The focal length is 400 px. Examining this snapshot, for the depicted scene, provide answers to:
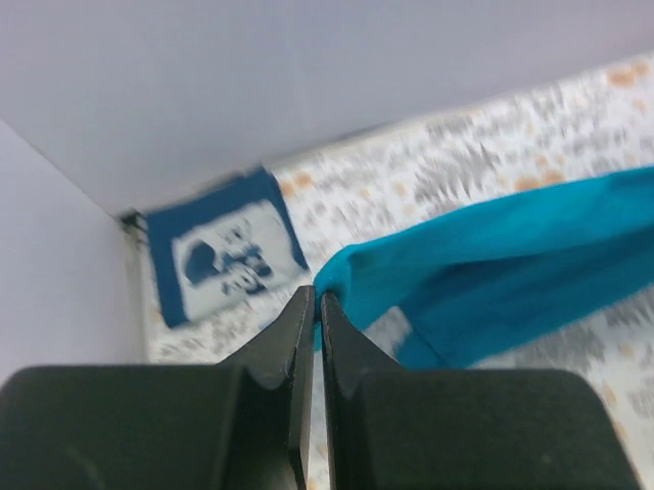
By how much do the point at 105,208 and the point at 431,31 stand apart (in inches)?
23.39

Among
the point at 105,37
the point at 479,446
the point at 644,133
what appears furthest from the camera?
the point at 644,133

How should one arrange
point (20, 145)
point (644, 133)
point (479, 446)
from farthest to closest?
point (644, 133) → point (20, 145) → point (479, 446)

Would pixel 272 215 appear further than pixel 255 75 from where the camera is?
Yes

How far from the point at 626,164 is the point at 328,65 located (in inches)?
18.66

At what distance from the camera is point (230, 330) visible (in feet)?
1.870

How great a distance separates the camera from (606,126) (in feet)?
2.091

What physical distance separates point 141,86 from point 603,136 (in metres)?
0.696

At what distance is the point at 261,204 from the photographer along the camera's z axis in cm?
63.7

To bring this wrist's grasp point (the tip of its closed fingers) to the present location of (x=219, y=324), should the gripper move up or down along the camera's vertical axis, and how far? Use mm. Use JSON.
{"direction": "down", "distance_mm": 91}

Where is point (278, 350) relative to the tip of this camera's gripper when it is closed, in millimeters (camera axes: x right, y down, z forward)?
(-7, 4, -63)

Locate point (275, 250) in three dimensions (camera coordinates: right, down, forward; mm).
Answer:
(-64, 3, 594)

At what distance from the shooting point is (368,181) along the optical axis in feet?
2.159

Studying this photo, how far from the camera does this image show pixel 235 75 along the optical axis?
1.822ft

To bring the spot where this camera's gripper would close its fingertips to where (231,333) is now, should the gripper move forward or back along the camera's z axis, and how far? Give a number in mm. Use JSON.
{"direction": "forward", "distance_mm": 418}

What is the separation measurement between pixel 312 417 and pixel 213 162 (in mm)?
630

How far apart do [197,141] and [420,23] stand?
37.5 cm

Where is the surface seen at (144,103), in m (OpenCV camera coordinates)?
(-0.240, -0.199, 0.547)

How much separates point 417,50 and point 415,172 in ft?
0.601

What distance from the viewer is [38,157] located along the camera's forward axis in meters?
0.548

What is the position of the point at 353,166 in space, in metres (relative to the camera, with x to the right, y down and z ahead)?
(0.057, -0.138, 0.677)

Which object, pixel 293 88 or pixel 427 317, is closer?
pixel 427 317

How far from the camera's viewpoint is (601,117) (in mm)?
647

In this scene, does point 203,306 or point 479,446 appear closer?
point 479,446

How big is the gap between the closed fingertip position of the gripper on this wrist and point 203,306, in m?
0.450

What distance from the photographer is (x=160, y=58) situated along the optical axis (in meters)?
0.504

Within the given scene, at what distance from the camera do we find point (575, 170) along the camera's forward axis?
0.607 m
